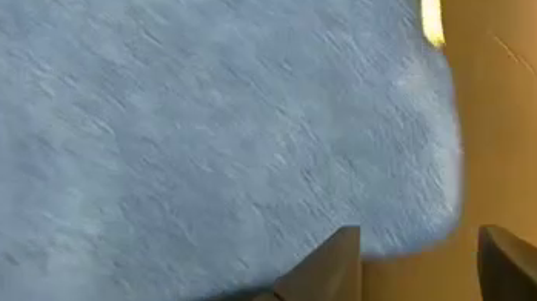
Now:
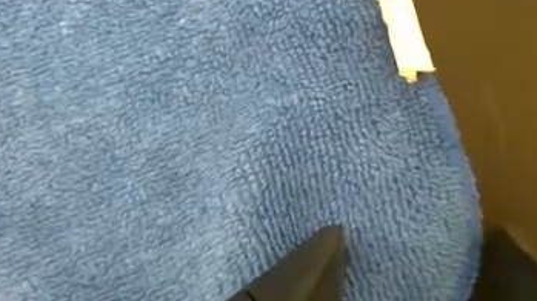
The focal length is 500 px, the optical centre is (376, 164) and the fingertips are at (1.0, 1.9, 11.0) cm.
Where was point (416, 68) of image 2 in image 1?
[430, 36]
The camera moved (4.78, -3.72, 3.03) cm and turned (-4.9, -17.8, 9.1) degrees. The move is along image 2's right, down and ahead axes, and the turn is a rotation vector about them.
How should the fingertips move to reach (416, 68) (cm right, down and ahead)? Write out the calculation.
In image 1: (430, 36)
Lens distortion: small
Corrected for the turn = (430, 36) rotated by (4.9, 17.8, -9.1) degrees = (574, -45)
Shift in x = 574 − 416 = 158 px
Pixels from centre = 574 − 376 = 198 px
Depth = (focal length × move right − pixels from centre × move ahead) ÷ shift = (500 × 4.78 − 198 × 3.03) ÷ 158 = (2390 − 599.94) ÷ 158 = 1790.06 ÷ 158 = 11.3 cm
Right of the camera = (x − centre x) × depth ÷ focal length = (416 − 376) × 11.3 ÷ 500 = 0.9 cm
Down from the camera = (y − centre y) × depth ÷ focal length = (68 − 164) × 11.3 ÷ 500 = -2.2 cm
Offset = (right, down, depth) − fingertips = (0.9, -2.2, 11.3) − (1.0, 1.9, 11.0) = (-0.1, -4.1, 0.3) cm
Between the fingers? no
